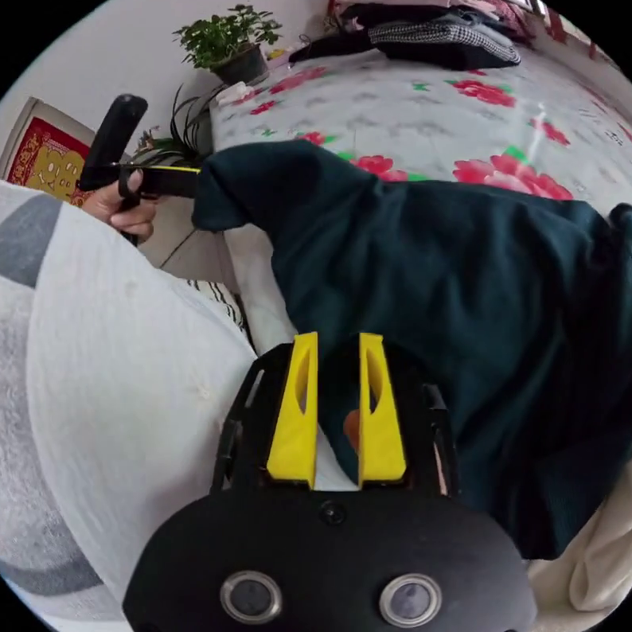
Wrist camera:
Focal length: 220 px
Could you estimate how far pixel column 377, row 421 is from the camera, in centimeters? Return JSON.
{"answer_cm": 6.8}
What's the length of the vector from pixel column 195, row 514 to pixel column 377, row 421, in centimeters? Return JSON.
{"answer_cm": 6.2}
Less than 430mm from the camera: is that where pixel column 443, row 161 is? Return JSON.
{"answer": true}
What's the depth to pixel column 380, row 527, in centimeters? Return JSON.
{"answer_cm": 3.5}
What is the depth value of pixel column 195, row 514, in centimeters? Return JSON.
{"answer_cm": 3.8}
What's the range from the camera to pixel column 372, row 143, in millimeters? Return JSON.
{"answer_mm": 305}
